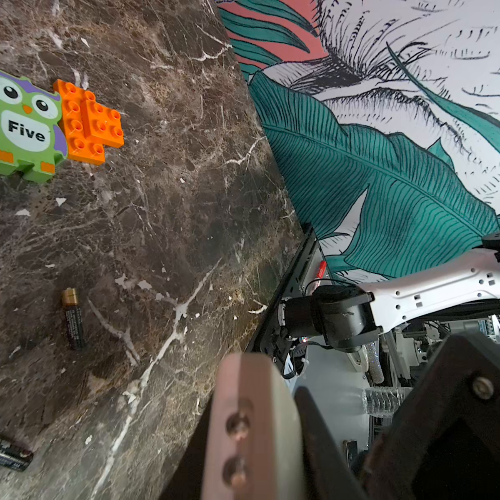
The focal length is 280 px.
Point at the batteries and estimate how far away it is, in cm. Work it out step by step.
Position in the image: (73, 317)
Endpoints: (68, 288), (77, 349)
Span in the image = √((77 - 68)² + (349 - 288)²) = 62 px
Real span ≈ 4.4 cm
Depth = focal length × real span / span in the image = 280 × 4.4 / 62 = 19.9 cm
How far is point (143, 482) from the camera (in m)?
0.237
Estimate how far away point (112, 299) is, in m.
0.248
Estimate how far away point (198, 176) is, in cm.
38.6
